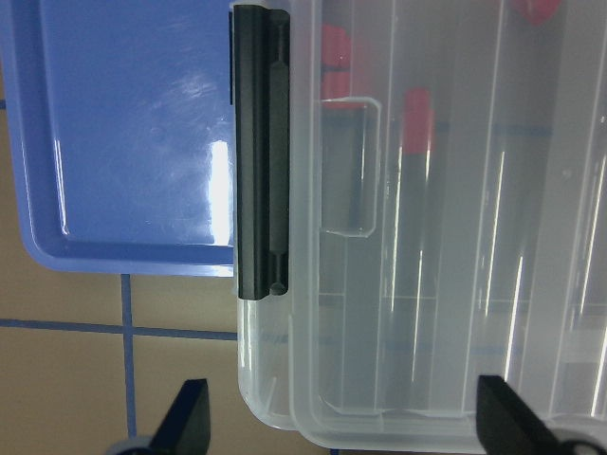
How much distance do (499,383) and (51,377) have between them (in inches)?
20.49

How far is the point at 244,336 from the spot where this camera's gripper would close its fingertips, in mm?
145

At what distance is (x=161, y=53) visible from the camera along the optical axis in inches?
16.29

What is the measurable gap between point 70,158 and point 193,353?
0.790 ft

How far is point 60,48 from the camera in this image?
41.5cm

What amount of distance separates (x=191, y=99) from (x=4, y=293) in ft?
0.978

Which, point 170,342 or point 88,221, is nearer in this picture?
point 88,221

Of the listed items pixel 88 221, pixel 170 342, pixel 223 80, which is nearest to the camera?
pixel 223 80

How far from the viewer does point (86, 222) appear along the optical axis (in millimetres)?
453

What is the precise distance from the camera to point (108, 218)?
1.484ft

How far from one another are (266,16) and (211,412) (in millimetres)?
428

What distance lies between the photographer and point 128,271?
1.446 feet

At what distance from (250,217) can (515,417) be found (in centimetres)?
18.5

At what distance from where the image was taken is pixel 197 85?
41.9 centimetres

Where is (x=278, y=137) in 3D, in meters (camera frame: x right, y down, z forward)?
(-0.017, -0.055, 0.264)

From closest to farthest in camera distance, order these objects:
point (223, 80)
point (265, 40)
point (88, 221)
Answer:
point (265, 40) < point (223, 80) < point (88, 221)

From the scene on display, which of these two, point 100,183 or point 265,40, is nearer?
point 265,40

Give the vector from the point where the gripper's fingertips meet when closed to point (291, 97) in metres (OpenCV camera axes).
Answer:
(-0.021, -0.136, 0.100)

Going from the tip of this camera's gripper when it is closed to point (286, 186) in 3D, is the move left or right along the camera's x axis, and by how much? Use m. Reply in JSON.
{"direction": "left", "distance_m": 0.024}

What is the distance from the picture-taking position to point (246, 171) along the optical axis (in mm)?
263

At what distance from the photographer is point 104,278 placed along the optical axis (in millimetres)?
469

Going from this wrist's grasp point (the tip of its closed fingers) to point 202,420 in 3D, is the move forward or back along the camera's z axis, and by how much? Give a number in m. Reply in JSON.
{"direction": "back", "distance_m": 0.023}

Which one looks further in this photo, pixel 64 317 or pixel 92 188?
pixel 64 317

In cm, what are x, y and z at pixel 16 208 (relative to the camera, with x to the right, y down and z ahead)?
(-29.9, -2.2, 45.3)

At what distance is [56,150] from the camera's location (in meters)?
0.437

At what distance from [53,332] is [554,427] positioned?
0.487 metres

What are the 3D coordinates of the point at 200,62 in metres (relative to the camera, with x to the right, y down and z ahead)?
(-0.099, -0.158, 0.415)
